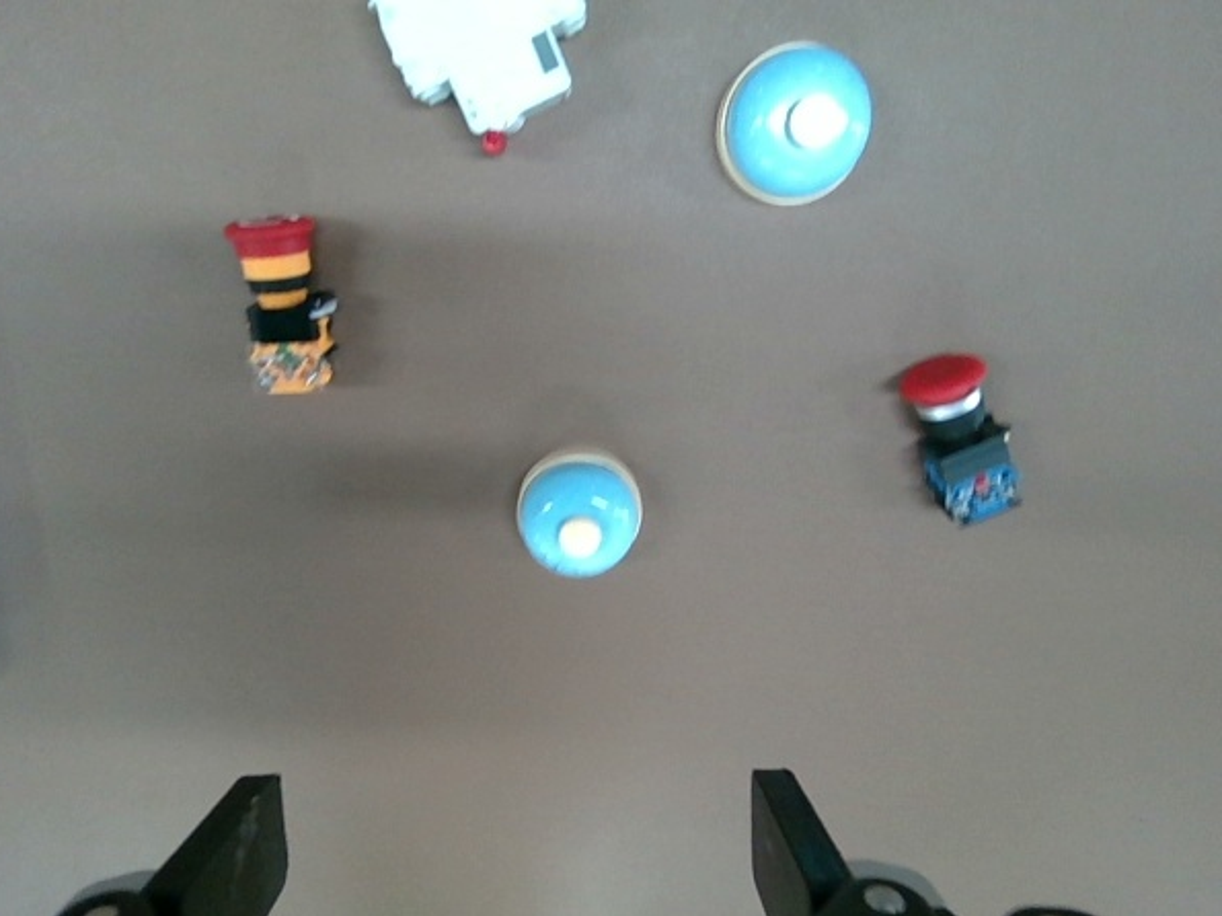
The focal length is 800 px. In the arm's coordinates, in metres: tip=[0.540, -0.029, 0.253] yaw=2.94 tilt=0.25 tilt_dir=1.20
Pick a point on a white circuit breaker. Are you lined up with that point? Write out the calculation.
White circuit breaker: pixel (477, 56)
Going straight down, the gripper lands at: (562, 435)
Gap right in the image: about -0.029 m
Gap up in the image: about 0.167 m
Image right, in the arm's axes = (cos(yaw), sin(yaw)) = (cos(2.94), sin(2.94)) = (-0.980, 0.200)
Image up, in the arm's axes = (-sin(yaw), cos(yaw)) = (-0.200, -0.980)
Move = gap right * image right + gap up * image up = -0.029 * (-0.980, 0.200) + 0.167 * (-0.200, -0.980) = (-0.005, -0.169) m
Target = tip + move = (0.540, -0.029) + (-0.005, -0.169) = (0.535, -0.198) m
Length of the move = sqrt((-0.005)^2 + (-0.169)^2) = 0.169 m
Lined up (within 0.02 m)? 0.169 >= 0.02, so no
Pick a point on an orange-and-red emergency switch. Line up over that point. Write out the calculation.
Orange-and-red emergency switch: pixel (278, 304)
Going straight down, the gripper lands at: (562, 435)
Gap right in the image: about -0.125 m
Gap up in the image: about 0.070 m
Image right, in the arm's axes = (cos(yaw), sin(yaw)) = (cos(2.94), sin(2.94)) = (-0.980, 0.200)
Image up, in the arm's axes = (-sin(yaw), cos(yaw)) = (-0.200, -0.980)
Move = gap right * image right + gap up * image up = -0.125 * (-0.980, 0.200) + 0.070 * (-0.200, -0.980) = (0.108, -0.094) m
Target = tip + move = (0.540, -0.029) + (0.108, -0.094) = (0.648, -0.123) m
Length of the move = sqrt(0.108^2 + (-0.094)^2) = 0.143 m
Lined up to begin with (within 0.02 m)? 0.143 >= 0.02, so no
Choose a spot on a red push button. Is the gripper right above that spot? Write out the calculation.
Red push button: pixel (960, 438)
Going straight down, the gripper lands at: (562, 435)
Gap right in the image: about 0.190 m
Gap up in the image: about 0.005 m
Image right, in the arm's axes = (cos(yaw), sin(yaw)) = (cos(2.94), sin(2.94)) = (-0.980, 0.200)
Image up, in the arm's axes = (-sin(yaw), cos(yaw)) = (-0.200, -0.980)
Move = gap right * image right + gap up * image up = 0.190 * (-0.980, 0.200) + 0.005 * (-0.200, -0.980) = (-0.187, 0.033) m
Target = tip + move = (0.540, -0.029) + (-0.187, 0.033) = (0.353, 0.004) m
Length of the move = sqrt((-0.187)^2 + 0.033^2) = 0.190 m
Lined up (within 0.02 m)? 0.190 >= 0.02, so no
